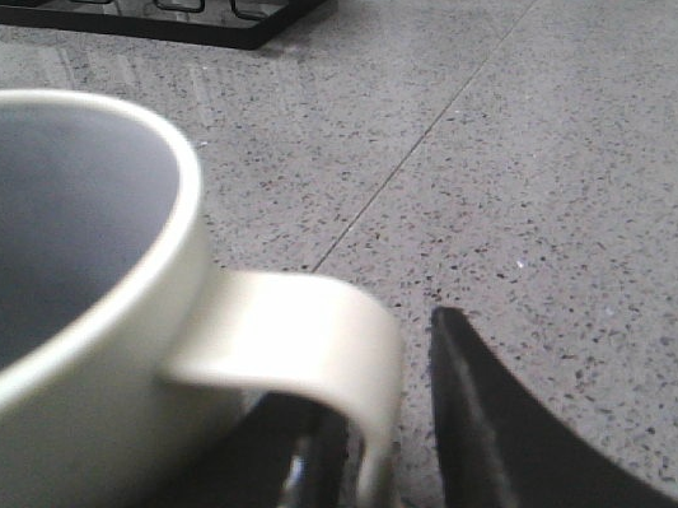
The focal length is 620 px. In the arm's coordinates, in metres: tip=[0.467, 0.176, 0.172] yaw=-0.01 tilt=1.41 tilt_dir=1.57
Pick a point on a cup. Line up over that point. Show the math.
Cup: pixel (118, 348)
Where the gripper would land: (400, 462)
Offset right in the image ~ -0.025 m
Offset up in the image ~ -0.039 m, after correcting for the viewing angle (in raw pixels, the point is above the landing spot)
Image right, in the arm's axes = (cos(yaw), sin(yaw)) = (cos(-0.01), sin(-0.01)) = (1.000, -0.010)
Image up, in the arm's axes = (-sin(yaw), cos(yaw)) = (0.010, 1.000)
Move = offset right * image right + offset up * image up = -0.025 * (1.000, -0.010) + (-0.039) * (0.010, 1.000) = (-0.025, -0.039) m
Goal = tip + move = (0.467, 0.176) + (-0.025, -0.039) = (0.442, 0.137) m
Length of the move = sqrt((-0.025)**2 + (-0.039)**2) = 0.046 m
Already lined up (within 0.02 m)? 0.046 >= 0.02, so no
